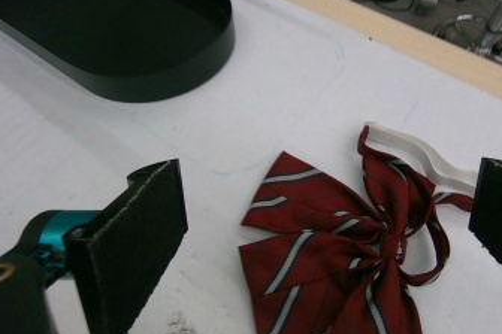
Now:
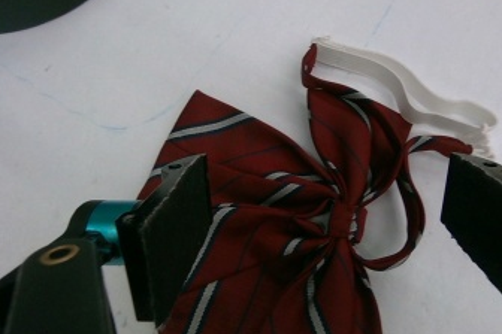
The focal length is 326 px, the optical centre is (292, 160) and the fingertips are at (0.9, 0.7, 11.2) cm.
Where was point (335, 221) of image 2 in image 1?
[386, 246]
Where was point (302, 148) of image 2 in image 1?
[359, 195]
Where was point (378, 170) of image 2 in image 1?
[413, 215]
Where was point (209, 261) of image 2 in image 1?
[294, 270]
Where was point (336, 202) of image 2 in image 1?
[386, 233]
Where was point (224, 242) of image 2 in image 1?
[305, 257]
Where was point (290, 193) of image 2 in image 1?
[352, 225]
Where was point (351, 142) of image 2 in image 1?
[395, 193]
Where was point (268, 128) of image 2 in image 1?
[334, 181]
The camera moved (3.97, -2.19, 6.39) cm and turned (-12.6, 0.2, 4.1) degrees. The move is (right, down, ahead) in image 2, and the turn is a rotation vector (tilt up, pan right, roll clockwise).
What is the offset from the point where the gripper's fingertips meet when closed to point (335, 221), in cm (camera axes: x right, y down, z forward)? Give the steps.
In image 1: (386, 246)
Lens distortion: small
Corrected for the turn = (386, 246) rotated by (12.6, -0.2, -4.1) degrees = (385, 166)
Shift in y = 166 − 221 = -55 px
Pixels from centre = 166 − 160 = 6 px
Depth = (focal length × move down − pixels from centre × move ahead) ÷ shift = (326 × (-2.19) − 6 × 6.39) ÷ (-55) = (-713.94 − 38.34) ÷ (-55) = -752.28 ÷ (-55) = 13.7 cm
Right of the camera = (x − centre x) × depth ÷ focal length = (335 − 292) × 13.7 ÷ 326 = 1.8 cm
Down from the camera = (y − centre y) × depth ÷ focal length = (221 − 160) × 13.7 ÷ 326 = 2.6 cm
Offset = (right, down, depth) − fingertips = (1.8, 2.6, 13.7) − (0.9, 0.7, 11.2) = (0.9, 1.9, 2.5) cm
Would closing now pinch that exact spot? no
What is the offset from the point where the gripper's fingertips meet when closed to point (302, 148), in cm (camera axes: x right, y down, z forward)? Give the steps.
In image 1: (359, 195)
Lens distortion: small
Corrected for the turn = (359, 195) rotated by (12.6, -0.2, -4.1) degrees = (358, 118)
Shift in x = 358 − 302 = 56 px
Pixels from centre = 358 − 292 = 66 px
Depth = (focal length × move right − pixels from centre × move ahead) ÷ shift = (326 × 3.97 − 66 × 6.39) ÷ 56 = (1294.22 − 421.74) ÷ 56 = 872.48 ÷ 56 = 15.6 cm
Right of the camera = (x − centre x) × depth ÷ focal length = (302 − 292) × 15.6 ÷ 326 = 0.5 cm
Down from the camera = (y − centre y) × depth ÷ focal length = (148 − 160) × 15.6 ÷ 326 = -0.6 cm
Offset = (right, down, depth) − fingertips = (0.5, -0.6, 15.6) − (0.9, 0.7, 11.2) = (-0.4, -1.3, 4.4) cm
Would closing now pinch that exact spot? no
